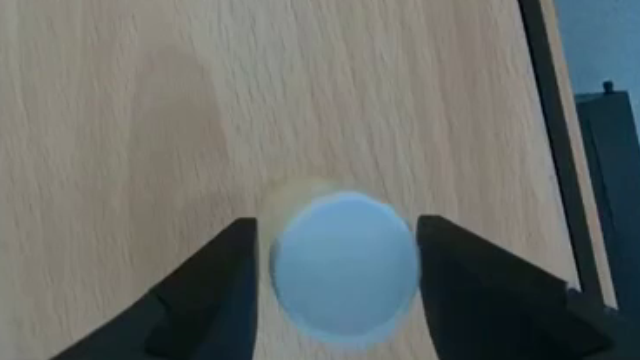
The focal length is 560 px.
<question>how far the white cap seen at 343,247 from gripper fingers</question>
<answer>Roughly 1.4 cm.</answer>
